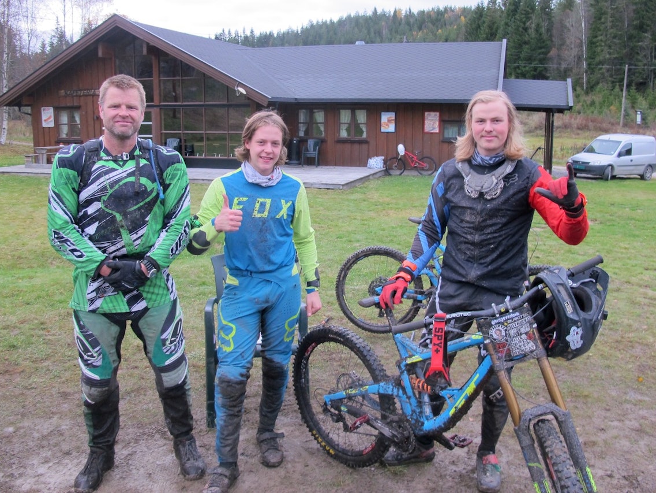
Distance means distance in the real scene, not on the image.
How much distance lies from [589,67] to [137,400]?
72.0 meters

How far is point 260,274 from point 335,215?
8645 millimetres

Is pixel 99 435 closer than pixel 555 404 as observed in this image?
No

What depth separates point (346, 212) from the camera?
12.2 m

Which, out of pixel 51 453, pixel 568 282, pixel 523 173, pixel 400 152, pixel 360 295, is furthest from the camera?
pixel 400 152

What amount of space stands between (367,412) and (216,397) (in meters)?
0.80

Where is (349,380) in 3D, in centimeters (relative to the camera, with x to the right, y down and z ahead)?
(12, 75, 348)

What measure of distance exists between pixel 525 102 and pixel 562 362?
58.0 ft

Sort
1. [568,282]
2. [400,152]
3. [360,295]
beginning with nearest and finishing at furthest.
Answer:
[568,282]
[360,295]
[400,152]

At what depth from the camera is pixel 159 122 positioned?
2253 cm

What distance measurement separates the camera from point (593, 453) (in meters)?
3.47

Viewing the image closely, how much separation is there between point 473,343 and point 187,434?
1.64m

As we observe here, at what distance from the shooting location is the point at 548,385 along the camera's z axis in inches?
94.9

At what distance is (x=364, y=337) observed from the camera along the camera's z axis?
5443 mm

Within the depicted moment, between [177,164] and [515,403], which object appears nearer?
[515,403]

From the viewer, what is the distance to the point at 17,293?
648 centimetres

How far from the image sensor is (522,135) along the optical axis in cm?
298

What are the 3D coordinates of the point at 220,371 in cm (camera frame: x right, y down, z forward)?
(-55, 64, 320)

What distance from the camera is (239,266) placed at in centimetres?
325

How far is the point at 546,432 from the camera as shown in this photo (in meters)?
2.38

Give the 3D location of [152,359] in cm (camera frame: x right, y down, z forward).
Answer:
(-91, 58, 326)

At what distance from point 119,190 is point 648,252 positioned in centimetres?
822

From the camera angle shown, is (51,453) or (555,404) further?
(51,453)
